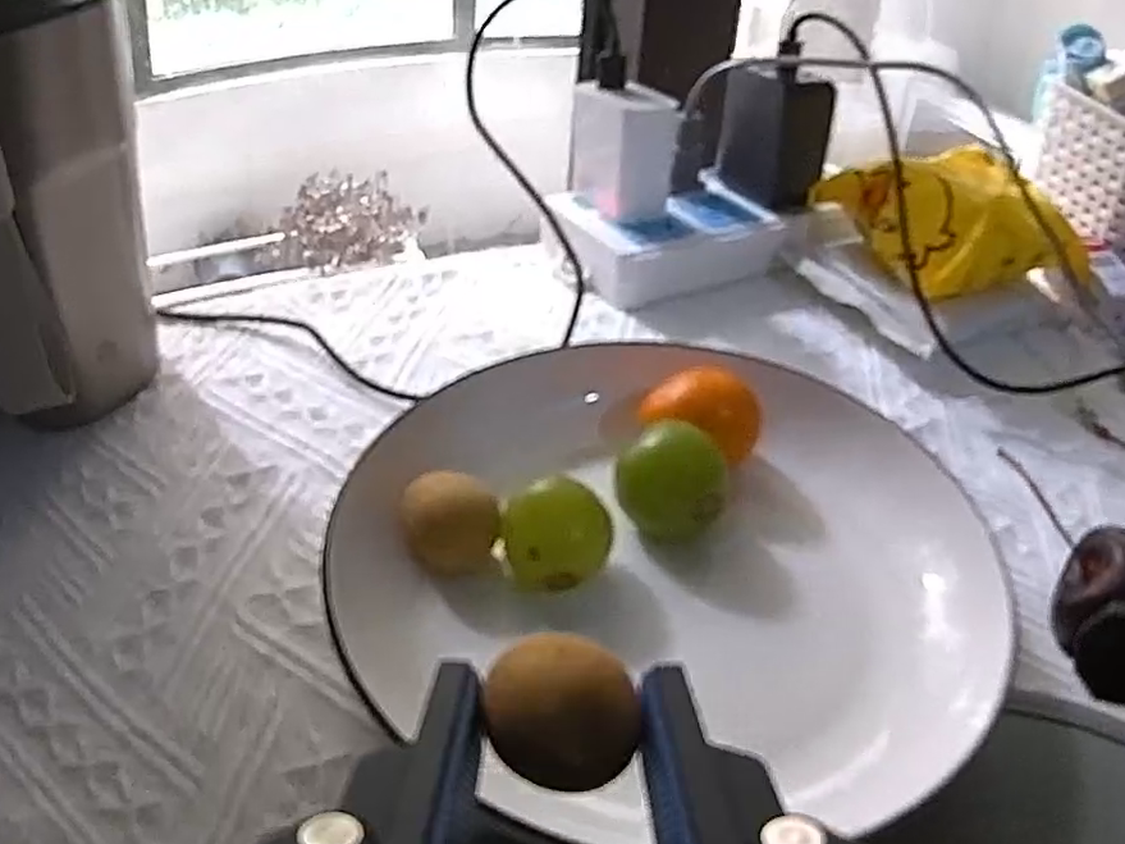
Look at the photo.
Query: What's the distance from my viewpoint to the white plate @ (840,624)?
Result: About 20 cm from the camera.
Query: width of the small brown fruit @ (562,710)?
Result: 2 cm, roughly.
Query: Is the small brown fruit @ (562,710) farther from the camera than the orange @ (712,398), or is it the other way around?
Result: The orange is farther.
